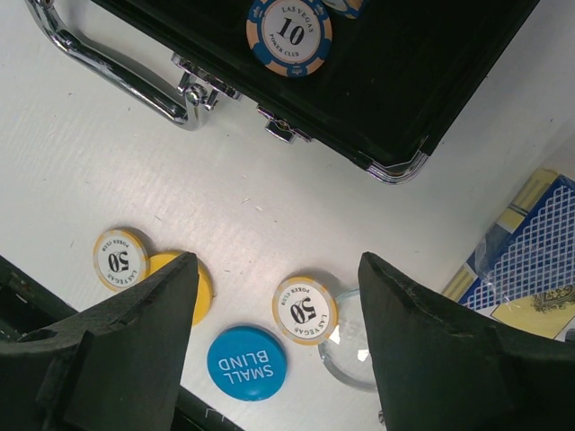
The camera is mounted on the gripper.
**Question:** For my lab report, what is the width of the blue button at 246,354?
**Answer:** 50 mm

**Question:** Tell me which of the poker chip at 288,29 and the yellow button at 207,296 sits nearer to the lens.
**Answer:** The poker chip

